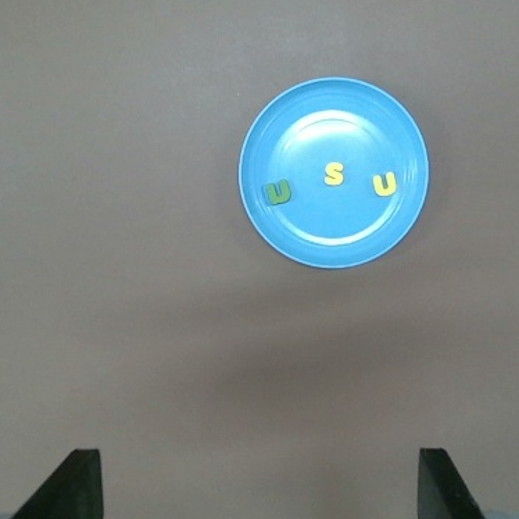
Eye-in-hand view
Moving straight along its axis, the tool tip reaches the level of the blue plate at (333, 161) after 425 mm.
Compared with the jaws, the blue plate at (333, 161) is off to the right.
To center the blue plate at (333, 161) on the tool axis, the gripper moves 50 mm to the right and 128 mm up.
